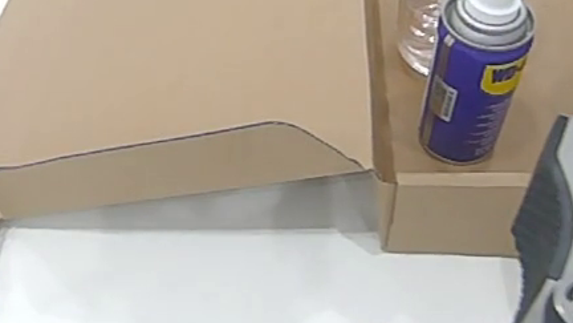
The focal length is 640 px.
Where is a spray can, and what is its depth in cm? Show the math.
Pixel: (486, 31)
Edges: (434, 55), (521, 76)
Size in the image = sqrt((521 - 434)**2 + (76 - 55)**2) = 89 px
Actual size ~ 4.1 cm
Distance = focal length * actual size / size in the image = 640 * 4.1 / 89 = 29.5 cm
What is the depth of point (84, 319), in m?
0.321
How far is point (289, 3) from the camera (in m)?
0.380
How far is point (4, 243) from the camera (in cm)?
35.4
